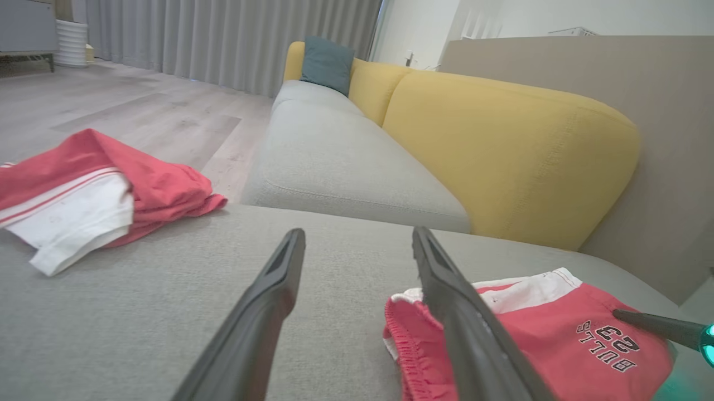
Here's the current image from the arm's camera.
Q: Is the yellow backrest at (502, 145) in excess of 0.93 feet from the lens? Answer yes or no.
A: Yes.
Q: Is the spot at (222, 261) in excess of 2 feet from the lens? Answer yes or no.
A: No.
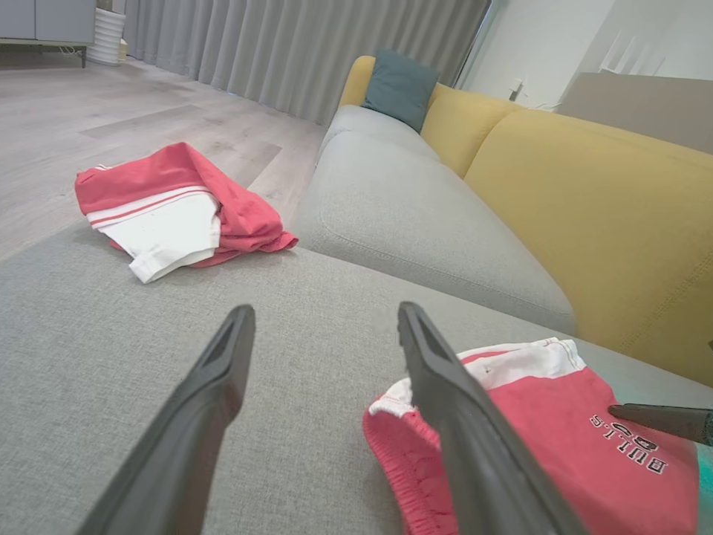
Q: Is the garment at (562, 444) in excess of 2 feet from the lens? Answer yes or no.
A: No.
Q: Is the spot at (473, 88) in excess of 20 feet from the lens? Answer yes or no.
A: No.
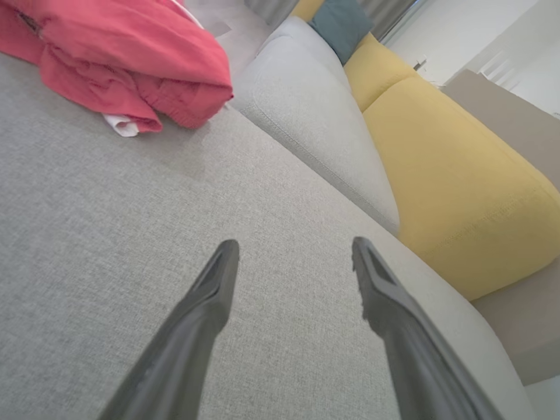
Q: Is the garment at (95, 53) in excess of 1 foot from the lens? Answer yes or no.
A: No.
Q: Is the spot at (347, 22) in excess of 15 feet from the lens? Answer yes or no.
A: No.
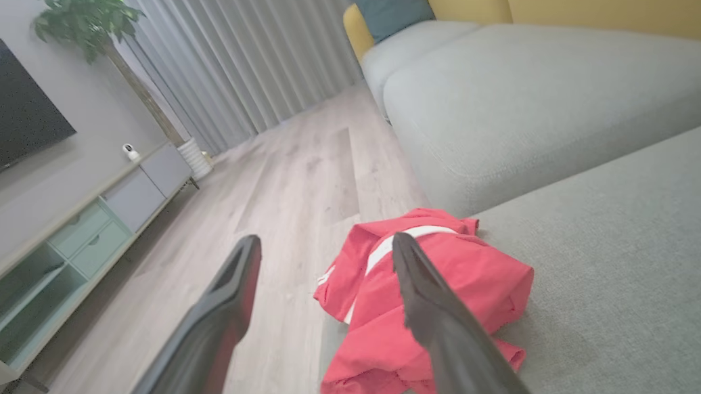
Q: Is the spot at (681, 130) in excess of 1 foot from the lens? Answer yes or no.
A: Yes.
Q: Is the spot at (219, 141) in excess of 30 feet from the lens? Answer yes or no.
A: No.
